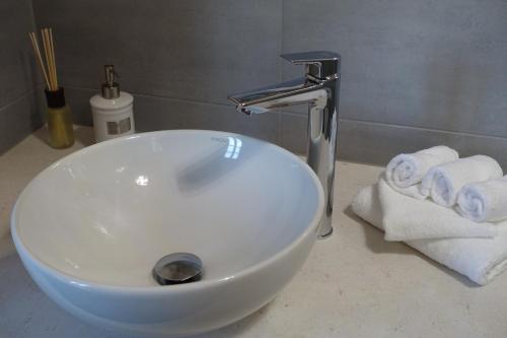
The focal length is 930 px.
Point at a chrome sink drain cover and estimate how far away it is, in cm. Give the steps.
Location: (177, 269)
Edges: (152, 273), (202, 265)
Span in the image = sqrt((202 - 152)^2 + (273 - 265)^2) = 51 px
True span ≈ 7.0 cm
Distance from the camera = focal length * true span / span in the image = 930 * 7.0 / 51 = 127.6 cm
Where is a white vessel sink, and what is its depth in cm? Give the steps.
Location: (160, 218)
Edges: (17, 243), (321, 212)
Span in the image = sqrt((321 - 17)^2 + (243 - 212)^2) = 306 px
True span ≈ 43.7 cm
Distance from the camera = focal length * true span / span in the image = 930 * 43.7 / 306 = 132.8 cm
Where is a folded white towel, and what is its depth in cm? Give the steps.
Location: (424, 218)
Edges: (381, 207), (496, 234)
Span in the image = sqrt((496 - 381)^2 + (234 - 207)^2) = 118 px
True span ≈ 17.0 cm
Distance from the camera = focal length * true span / span in the image = 930 * 17.0 / 118 = 134.0 cm
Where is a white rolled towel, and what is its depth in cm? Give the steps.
Location: (457, 178)
Edges: (421, 192), (497, 162)
Span in the image = sqrt((497 - 421)^2 + (192 - 162)^2) = 82 px
True span ≈ 12.1 cm
Distance from the camera = focal length * true span / span in the image = 930 * 12.1 / 82 = 137.2 cm
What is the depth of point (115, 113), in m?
1.559
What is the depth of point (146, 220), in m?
1.381
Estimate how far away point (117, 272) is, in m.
1.281
